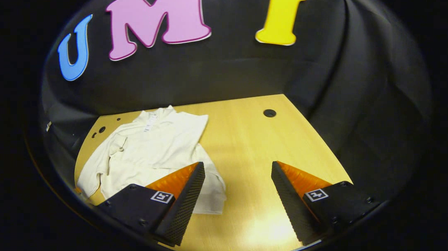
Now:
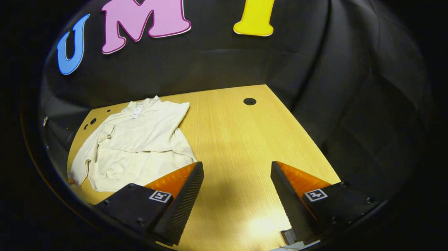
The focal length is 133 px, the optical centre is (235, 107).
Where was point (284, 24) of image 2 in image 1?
[305, 33]
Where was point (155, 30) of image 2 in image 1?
[170, 35]
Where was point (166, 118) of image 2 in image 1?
[184, 131]
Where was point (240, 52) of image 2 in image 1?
[261, 61]
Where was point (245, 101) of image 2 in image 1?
[265, 112]
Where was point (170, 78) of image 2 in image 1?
[186, 88]
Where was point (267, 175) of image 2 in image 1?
hidden
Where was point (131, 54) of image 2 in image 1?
[142, 61]
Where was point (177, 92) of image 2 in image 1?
[193, 102]
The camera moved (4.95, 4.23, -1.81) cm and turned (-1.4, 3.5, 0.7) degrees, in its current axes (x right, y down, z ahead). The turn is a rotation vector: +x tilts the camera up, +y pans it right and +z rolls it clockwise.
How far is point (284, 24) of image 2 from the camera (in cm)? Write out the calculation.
Match in image 1: (305, 33)
Lens distortion: too large to triangulate
Depth by eye: about 45.3 cm
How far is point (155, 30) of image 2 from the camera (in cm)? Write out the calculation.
Match in image 1: (170, 35)
Lens distortion: too large to triangulate
Depth by eye: about 31.4 cm
